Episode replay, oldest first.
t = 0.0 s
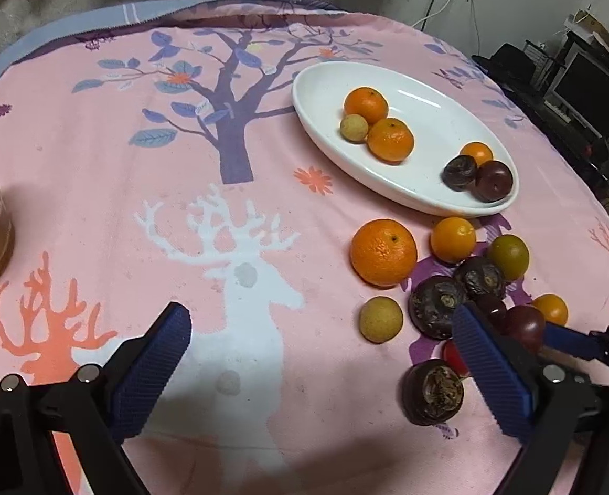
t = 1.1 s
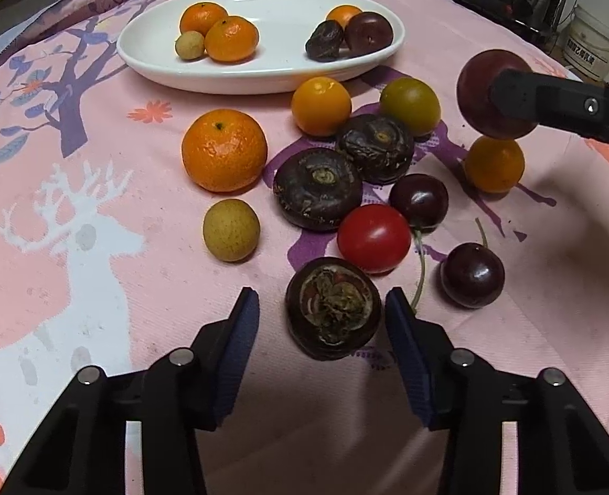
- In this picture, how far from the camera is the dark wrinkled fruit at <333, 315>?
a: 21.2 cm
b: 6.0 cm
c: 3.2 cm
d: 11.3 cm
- d
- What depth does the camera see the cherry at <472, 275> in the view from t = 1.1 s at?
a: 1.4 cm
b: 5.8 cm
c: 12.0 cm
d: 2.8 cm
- c
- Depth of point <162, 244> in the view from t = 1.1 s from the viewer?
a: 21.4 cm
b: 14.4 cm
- b
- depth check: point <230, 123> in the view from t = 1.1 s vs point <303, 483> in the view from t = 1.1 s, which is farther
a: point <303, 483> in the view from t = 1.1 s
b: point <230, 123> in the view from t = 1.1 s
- b
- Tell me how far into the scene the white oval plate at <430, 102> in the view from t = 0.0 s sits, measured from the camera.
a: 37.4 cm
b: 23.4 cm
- a
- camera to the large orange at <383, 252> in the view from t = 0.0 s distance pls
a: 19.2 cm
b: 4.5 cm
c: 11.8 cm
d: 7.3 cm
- a
